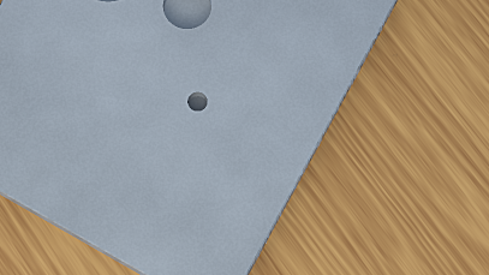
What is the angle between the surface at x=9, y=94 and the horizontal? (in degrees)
0

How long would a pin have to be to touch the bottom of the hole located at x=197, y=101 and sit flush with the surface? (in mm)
6

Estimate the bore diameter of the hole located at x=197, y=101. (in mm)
7

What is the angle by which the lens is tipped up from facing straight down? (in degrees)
12

